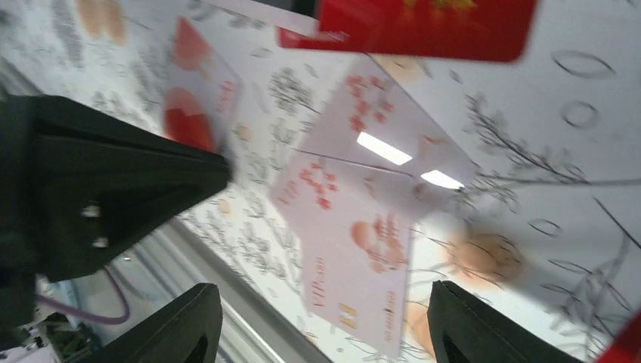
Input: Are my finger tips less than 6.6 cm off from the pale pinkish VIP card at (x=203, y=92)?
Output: no
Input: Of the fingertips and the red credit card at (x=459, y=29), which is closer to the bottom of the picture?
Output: the fingertips
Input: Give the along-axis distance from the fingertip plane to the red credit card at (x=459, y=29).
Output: 2.4 cm
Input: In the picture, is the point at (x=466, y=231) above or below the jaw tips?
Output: above
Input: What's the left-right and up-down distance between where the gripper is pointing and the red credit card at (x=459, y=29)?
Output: 3.4 cm to the right; 7.2 cm up
